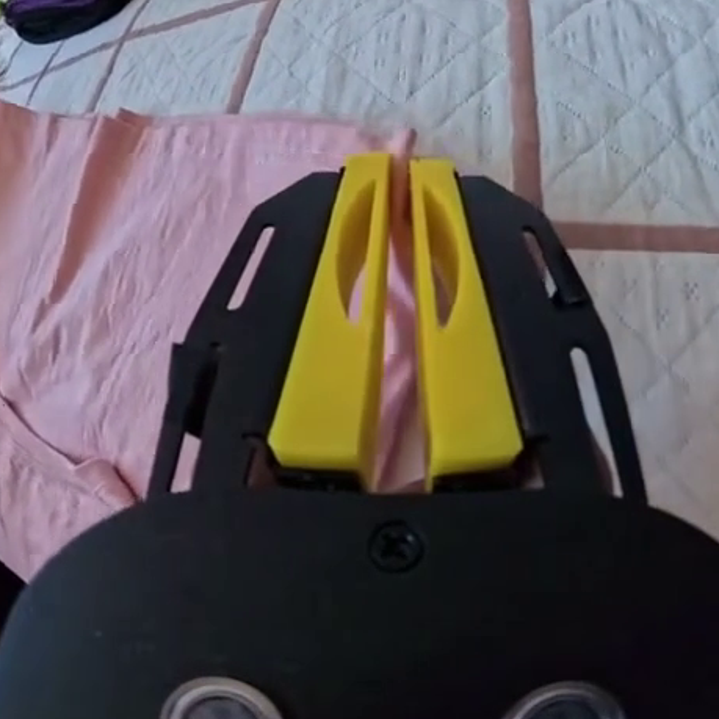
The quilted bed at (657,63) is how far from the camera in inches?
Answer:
5.7 in
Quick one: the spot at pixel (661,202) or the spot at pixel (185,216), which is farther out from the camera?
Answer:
the spot at pixel (185,216)
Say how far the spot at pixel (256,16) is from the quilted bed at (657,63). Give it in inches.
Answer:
10.5 in
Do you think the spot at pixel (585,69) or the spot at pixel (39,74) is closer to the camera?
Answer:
the spot at pixel (585,69)
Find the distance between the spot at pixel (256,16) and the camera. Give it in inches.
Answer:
9.6 in
